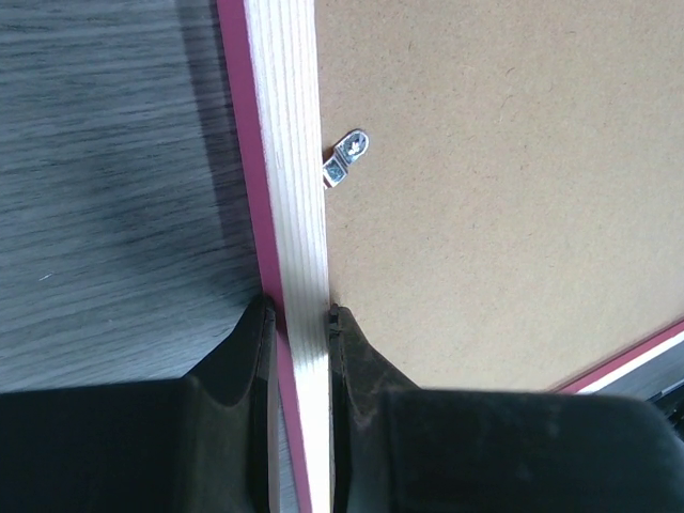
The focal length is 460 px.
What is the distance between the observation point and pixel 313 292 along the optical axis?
144 millimetres

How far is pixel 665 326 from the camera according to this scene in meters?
0.335

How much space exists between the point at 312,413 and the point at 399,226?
0.078 metres

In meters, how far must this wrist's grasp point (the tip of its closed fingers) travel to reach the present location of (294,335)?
0.008

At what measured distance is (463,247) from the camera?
0.178 metres

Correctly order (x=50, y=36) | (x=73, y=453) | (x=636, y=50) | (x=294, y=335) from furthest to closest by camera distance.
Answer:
(x=636, y=50)
(x=294, y=335)
(x=50, y=36)
(x=73, y=453)

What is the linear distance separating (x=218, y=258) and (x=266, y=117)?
0.045 meters

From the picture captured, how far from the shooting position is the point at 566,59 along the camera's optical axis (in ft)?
0.506

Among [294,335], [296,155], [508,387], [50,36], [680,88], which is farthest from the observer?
[508,387]

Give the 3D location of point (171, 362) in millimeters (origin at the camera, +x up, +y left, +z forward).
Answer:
(-34, 55, 145)

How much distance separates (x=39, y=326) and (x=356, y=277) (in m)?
0.095

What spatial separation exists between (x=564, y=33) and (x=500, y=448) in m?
0.154

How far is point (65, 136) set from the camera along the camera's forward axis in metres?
0.097

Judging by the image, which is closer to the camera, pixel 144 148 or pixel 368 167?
pixel 144 148

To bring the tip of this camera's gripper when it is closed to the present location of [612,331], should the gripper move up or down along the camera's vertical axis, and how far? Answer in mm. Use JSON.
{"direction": "down", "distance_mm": 28}

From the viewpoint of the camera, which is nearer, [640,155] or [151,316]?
[151,316]

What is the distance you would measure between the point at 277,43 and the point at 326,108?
0.075 feet

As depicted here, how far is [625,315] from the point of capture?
0.955 ft

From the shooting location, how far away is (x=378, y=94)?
12.6cm

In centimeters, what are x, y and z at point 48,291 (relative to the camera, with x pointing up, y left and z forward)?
(-0.9, 7.5, 11.3)

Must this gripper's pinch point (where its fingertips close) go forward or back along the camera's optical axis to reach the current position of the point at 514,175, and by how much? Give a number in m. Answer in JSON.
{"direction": "forward", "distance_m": 0.023}

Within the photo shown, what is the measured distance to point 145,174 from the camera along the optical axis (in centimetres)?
11.0

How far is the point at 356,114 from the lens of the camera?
4.95 inches

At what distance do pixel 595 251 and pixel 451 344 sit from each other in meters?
0.088

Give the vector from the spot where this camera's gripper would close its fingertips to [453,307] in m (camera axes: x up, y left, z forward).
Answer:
(-0.003, -0.058, 0.046)

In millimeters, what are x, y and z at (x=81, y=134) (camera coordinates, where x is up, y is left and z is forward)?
(27, 58, 98)

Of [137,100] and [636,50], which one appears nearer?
[137,100]
